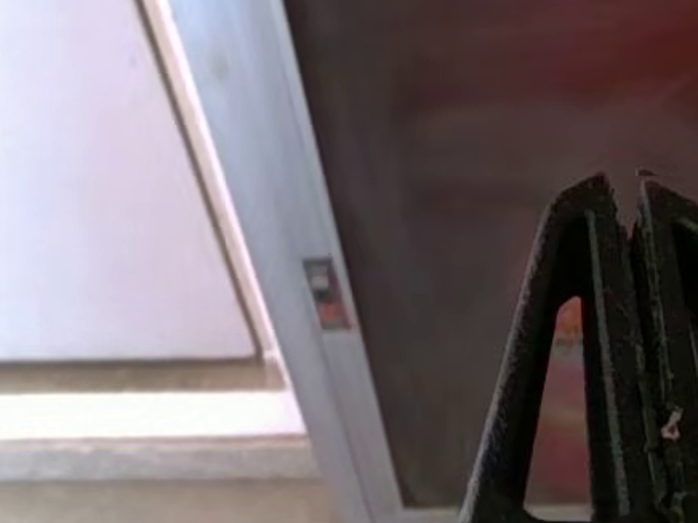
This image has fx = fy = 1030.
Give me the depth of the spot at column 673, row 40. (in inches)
Estimated at 25 in.
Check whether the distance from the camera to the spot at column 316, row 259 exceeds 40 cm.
Yes.
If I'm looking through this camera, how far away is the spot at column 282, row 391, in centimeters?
Estimated at 129 cm.
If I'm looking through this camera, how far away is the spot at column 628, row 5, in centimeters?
About 63 cm.
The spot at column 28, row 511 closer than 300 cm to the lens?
Yes.
